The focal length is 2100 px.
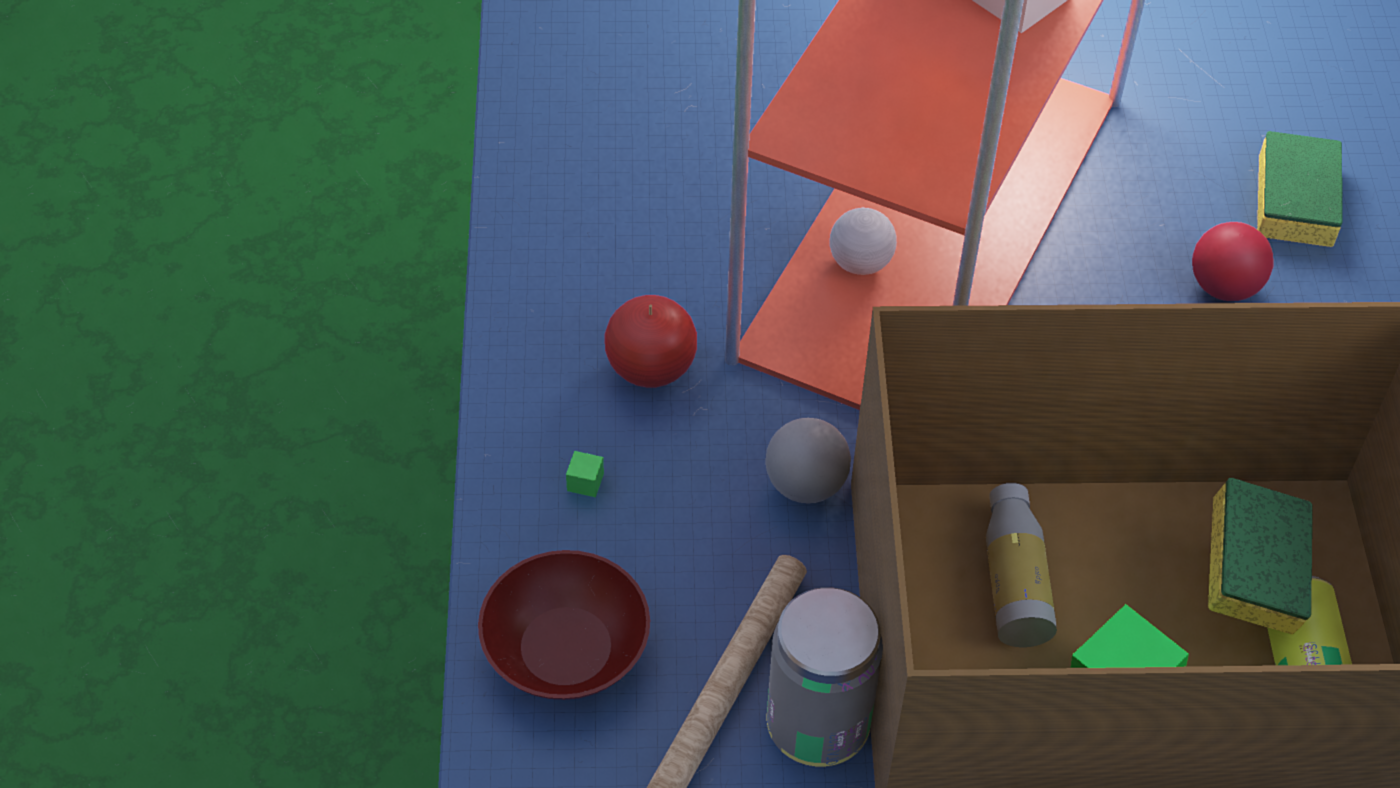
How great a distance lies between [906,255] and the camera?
1801 millimetres

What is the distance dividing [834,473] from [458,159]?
1.246 m

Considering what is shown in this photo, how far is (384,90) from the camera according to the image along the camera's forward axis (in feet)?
9.187

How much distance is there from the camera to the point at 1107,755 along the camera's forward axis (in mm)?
1399

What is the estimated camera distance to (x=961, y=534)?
163.3cm

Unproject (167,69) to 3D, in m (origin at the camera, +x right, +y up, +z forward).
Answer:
(-0.716, 0.437, 2.819)

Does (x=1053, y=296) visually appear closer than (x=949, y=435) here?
No

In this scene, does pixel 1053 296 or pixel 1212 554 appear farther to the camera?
pixel 1053 296

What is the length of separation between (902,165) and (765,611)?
345 millimetres

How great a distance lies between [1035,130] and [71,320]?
1265mm

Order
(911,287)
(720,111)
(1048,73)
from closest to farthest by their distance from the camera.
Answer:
(1048,73)
(911,287)
(720,111)

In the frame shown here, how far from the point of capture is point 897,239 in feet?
5.945

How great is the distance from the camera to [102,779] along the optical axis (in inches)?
85.89

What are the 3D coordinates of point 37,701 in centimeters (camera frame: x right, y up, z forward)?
(-70.7, -32.8, 223.6)

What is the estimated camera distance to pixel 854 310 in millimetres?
1763

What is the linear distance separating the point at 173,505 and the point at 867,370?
113.4cm

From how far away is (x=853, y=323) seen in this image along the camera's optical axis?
1.754 m

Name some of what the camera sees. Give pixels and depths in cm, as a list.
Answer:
- bowl (564,624): 157.7 cm
